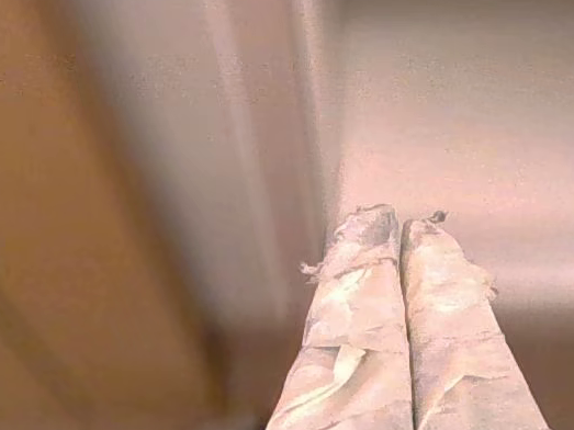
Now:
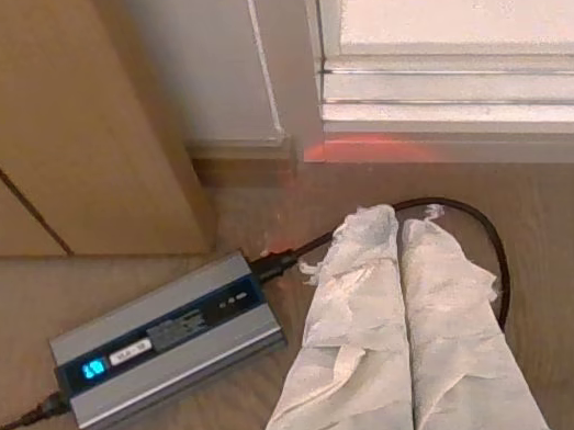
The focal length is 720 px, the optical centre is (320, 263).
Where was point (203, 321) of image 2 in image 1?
out of view
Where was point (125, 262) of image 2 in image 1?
[141, 421]
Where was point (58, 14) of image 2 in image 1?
[105, 225]
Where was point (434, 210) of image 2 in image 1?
hidden
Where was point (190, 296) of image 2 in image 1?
out of view
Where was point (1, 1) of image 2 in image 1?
[59, 215]
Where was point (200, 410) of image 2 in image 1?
out of view
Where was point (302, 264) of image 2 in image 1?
hidden
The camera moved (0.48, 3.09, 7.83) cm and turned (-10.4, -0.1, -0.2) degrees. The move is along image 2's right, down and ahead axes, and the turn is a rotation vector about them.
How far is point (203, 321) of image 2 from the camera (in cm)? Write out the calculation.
Same point in image 1: out of view, so can't triangulate
Depth by eye ≈ 71.4 cm
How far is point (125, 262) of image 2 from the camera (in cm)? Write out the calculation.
Same point in image 1: (141, 421)
Lens distortion: small
Without the rotation = (141, 421) rotated by (10.4, 0.1, 0.2) degrees = (146, 287)
Disparity in y = 287 - 262 = 25 px
Pixels from centre = 287 - 263 = 24 px
Depth = (focal length · move down - pixels from centre · move ahead) / disparity = (720 · 3.09 - 24 · 7.83) / 25 = (2224.8 - 187.92) / 25 = 2036.88 / 25 = 81.5 cm
